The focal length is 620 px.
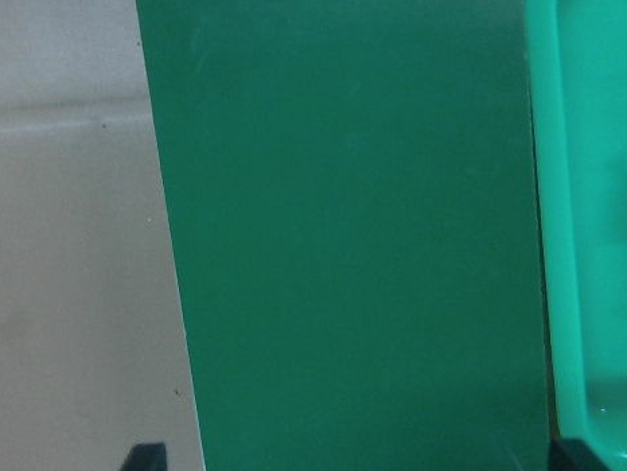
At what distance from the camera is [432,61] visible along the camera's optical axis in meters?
0.239

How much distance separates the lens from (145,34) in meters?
0.240

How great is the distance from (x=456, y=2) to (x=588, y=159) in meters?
0.126

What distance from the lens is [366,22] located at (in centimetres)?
23.7

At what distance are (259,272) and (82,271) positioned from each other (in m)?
0.129

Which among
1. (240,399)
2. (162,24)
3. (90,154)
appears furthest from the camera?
(90,154)

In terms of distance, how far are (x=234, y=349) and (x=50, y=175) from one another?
5.77 inches

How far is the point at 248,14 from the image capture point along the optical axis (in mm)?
238

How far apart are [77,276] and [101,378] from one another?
59mm

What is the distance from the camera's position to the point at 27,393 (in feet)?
1.141

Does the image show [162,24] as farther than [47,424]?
No

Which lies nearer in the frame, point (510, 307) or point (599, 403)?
point (510, 307)

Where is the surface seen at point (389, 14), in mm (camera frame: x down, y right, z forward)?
(-85, 29, 236)

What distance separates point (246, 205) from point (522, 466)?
0.161m

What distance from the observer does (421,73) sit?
9.43 inches

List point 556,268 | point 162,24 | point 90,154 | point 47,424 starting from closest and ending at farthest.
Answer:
point 162,24 < point 556,268 < point 90,154 < point 47,424

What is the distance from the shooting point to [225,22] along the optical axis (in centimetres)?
23.9

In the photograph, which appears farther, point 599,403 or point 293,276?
point 599,403

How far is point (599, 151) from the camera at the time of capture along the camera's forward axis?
0.312 metres

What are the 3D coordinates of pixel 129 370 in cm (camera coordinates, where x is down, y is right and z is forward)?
(7.4, -10.1, 34.3)

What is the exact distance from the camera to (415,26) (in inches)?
9.32

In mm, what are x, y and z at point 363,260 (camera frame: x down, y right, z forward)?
(10, 20, 253)

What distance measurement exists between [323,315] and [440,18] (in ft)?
0.413
